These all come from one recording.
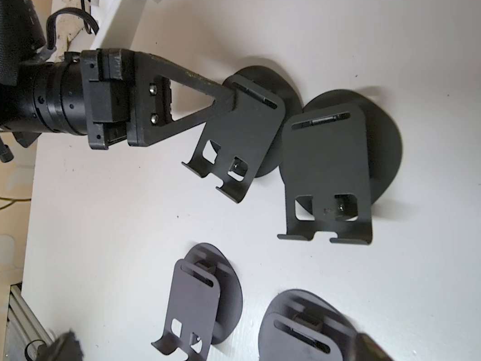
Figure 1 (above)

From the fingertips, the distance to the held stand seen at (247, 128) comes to 0.18 m.
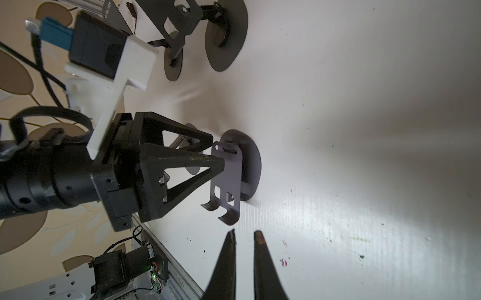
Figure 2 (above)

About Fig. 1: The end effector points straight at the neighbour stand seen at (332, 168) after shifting 0.08 m right and 0.00 m up.
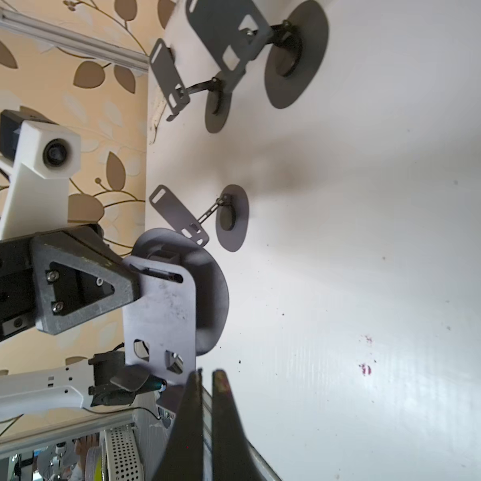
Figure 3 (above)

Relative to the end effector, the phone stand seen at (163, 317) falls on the left.
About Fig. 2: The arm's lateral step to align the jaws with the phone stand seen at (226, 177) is 0.02 m left.
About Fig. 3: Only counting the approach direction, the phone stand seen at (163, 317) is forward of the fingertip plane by 0.08 m.
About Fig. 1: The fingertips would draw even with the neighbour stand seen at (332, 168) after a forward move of 0.12 m.
